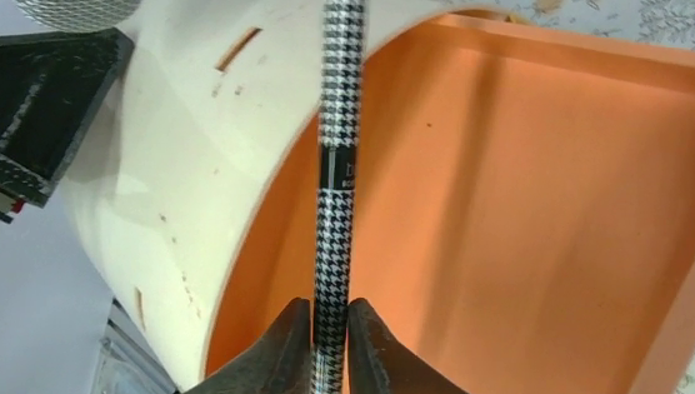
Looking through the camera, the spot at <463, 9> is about 19.3 cm away.
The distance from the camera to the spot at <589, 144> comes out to 18.4 cm.
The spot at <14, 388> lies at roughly 64.2 cm from the camera.
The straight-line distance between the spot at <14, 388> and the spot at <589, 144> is 72.4 cm.
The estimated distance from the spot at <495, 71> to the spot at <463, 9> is 2.7 cm.
